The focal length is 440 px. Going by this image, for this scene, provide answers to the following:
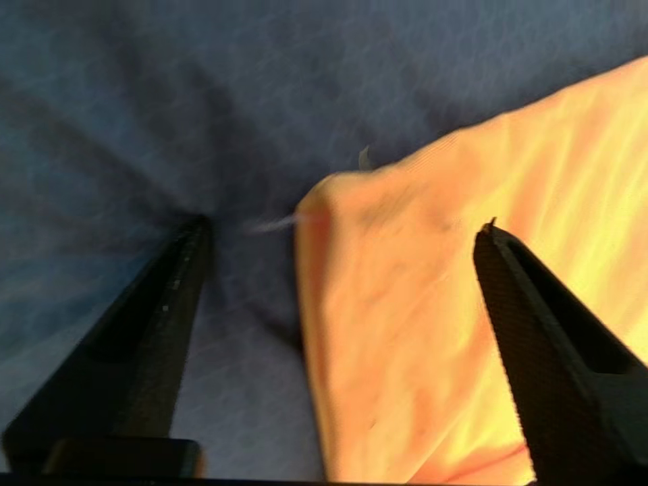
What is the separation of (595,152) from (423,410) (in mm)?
129

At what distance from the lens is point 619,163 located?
0.20m

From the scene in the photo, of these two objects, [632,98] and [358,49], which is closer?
[358,49]

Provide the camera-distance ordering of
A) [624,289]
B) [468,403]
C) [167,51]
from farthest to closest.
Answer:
[624,289], [468,403], [167,51]

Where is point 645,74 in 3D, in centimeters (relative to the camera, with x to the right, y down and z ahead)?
(13.5, -7.1, 18.8)

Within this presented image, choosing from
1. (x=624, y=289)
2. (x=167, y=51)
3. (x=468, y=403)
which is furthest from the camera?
(x=624, y=289)

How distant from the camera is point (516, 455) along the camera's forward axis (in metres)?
0.21

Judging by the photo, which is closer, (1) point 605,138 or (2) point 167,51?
(2) point 167,51

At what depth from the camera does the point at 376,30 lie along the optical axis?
131mm

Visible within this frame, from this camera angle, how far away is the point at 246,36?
115 millimetres

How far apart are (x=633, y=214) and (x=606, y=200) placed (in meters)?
0.03

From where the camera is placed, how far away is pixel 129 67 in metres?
0.10

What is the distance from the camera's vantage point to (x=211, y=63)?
0.11 m

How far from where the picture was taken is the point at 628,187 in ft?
0.68

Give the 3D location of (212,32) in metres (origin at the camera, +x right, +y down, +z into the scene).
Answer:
(-0.029, -0.054, 0.111)

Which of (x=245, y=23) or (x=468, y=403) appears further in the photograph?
(x=468, y=403)

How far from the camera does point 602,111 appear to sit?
0.599ft

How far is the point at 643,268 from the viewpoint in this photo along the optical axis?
0.24m

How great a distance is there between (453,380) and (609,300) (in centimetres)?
11.1

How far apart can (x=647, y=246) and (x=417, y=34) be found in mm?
182

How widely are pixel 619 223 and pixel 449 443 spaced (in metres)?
0.13

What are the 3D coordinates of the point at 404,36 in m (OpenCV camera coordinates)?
(0.025, -0.063, 0.135)

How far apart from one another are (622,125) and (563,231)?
51 mm
